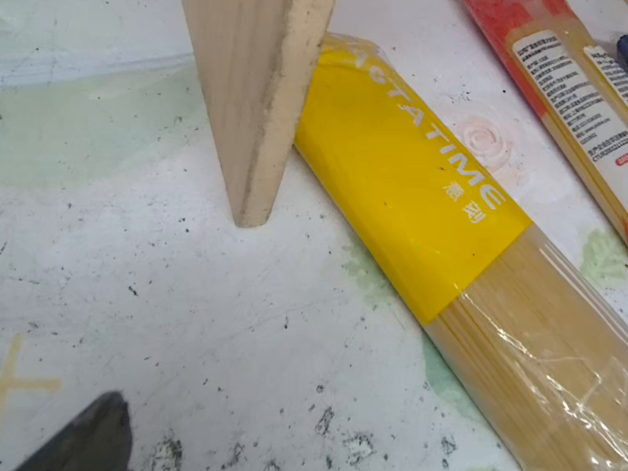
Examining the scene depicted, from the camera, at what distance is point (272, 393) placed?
21.6cm

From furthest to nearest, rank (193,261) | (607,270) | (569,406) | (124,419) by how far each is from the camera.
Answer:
(607,270), (193,261), (569,406), (124,419)

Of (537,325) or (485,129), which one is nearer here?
(537,325)

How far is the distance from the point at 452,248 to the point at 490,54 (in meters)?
0.178

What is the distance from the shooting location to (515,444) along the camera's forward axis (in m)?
0.216

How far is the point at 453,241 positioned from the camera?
0.223 m

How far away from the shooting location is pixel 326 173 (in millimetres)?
239

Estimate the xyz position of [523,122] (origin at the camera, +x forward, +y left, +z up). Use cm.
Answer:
(30.9, -13.5, 6.7)

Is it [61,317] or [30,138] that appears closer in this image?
[61,317]

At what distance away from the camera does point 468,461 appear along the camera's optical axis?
0.220 meters

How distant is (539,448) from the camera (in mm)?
209

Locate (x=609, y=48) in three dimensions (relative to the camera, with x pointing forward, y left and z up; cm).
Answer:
(36.9, -23.9, 14.0)

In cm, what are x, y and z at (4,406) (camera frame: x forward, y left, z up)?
(19.9, 10.0, -5.0)

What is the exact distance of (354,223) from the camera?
9.40 inches

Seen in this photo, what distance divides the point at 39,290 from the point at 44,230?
0.077ft

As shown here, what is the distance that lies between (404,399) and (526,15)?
0.242 metres

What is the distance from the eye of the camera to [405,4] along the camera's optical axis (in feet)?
1.099

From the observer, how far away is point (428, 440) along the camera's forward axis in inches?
8.66

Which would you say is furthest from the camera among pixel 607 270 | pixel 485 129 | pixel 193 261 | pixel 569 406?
pixel 485 129

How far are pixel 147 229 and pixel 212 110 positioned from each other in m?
0.059

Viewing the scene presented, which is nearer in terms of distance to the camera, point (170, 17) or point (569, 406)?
point (569, 406)

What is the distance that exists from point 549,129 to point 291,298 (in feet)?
0.624

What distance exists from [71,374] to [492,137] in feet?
0.771
